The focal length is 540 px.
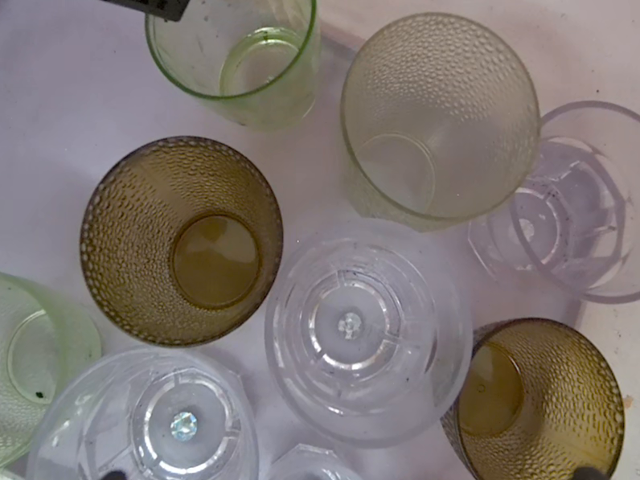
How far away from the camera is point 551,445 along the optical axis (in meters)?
0.27

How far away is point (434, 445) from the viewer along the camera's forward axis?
303mm

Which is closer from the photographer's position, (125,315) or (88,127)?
(125,315)

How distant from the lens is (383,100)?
21.0 centimetres

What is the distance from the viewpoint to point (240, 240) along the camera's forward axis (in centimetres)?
30.4

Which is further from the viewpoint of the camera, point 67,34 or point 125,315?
point 67,34

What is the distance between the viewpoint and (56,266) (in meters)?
0.31

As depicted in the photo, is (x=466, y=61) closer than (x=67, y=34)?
Yes

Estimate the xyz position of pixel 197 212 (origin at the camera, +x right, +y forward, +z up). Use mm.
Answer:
(-65, 293, 15)

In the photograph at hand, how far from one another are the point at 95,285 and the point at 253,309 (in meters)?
0.06

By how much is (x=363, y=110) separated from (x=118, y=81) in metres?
0.18

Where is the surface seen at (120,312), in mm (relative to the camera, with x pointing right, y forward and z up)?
(-78, 219, -25)

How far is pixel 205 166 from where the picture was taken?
24.2 centimetres

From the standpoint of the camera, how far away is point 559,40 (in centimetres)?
34.0

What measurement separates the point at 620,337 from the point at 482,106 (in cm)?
18.4

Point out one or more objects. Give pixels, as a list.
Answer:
- clear glasses (352,328)

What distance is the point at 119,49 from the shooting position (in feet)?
1.06

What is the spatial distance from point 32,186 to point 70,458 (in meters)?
0.15
